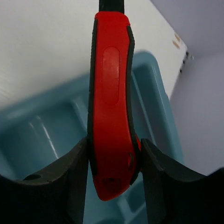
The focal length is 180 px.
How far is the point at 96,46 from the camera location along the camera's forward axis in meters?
0.124

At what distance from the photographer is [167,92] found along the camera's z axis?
0.457 meters

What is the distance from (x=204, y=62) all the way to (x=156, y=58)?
0.160 meters

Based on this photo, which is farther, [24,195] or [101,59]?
[101,59]

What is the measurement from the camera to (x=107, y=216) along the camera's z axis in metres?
0.334

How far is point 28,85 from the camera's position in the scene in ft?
0.897

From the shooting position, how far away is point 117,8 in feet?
0.432

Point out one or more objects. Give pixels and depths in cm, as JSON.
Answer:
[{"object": "teal tray", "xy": [35, 135], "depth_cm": 26.5}]

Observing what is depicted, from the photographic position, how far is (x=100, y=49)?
12.4 centimetres

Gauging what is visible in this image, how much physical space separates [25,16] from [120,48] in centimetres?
21.3

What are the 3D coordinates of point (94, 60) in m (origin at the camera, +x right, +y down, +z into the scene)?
(-0.012, -0.035, 0.125)

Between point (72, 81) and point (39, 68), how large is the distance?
0.090m

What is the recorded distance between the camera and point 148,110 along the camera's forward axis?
0.334 m

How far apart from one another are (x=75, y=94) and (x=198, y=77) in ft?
1.282

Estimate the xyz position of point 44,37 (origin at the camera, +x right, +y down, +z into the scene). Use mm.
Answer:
(-103, -114, 282)

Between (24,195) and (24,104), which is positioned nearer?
(24,195)

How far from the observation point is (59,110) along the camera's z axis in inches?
10.42
